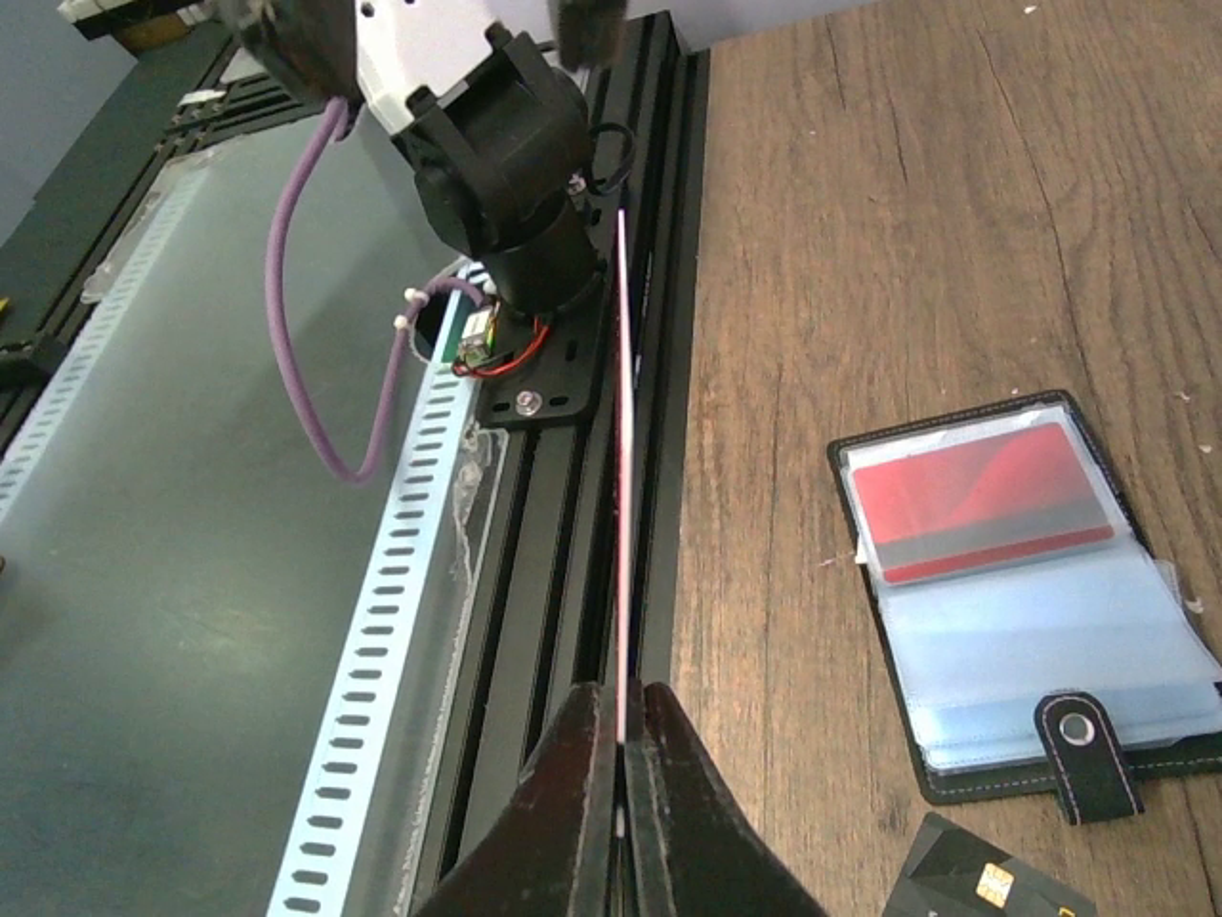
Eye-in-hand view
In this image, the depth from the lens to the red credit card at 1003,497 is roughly 29.8 cm.
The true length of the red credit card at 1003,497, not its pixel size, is 8.5 cm.
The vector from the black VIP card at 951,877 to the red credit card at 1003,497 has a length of 14.2 cm.
